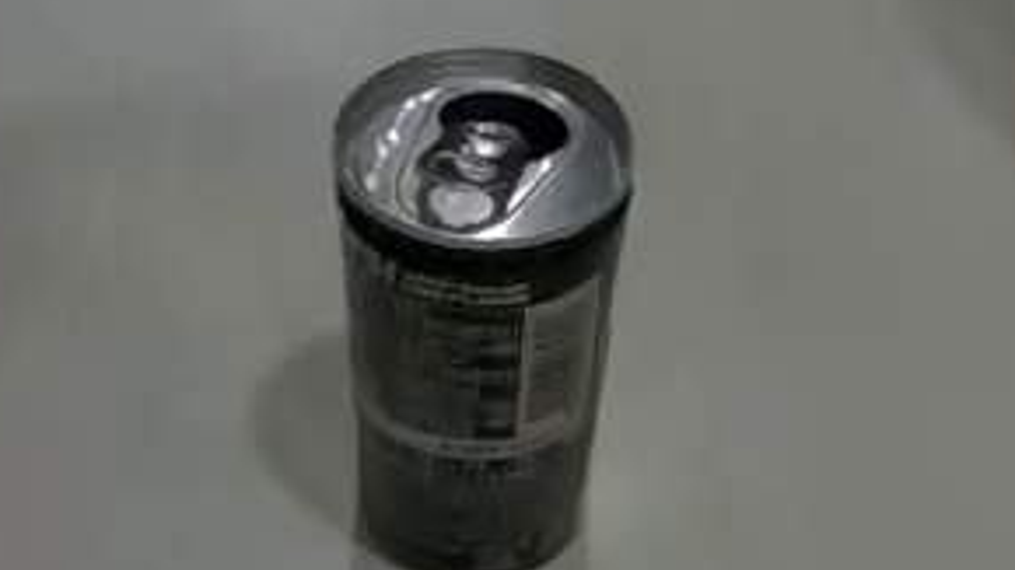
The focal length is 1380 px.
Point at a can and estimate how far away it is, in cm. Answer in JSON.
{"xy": [481, 232], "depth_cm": 21.8}
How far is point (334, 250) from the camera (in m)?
0.353
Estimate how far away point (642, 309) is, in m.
0.345
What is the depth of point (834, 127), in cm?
39.8
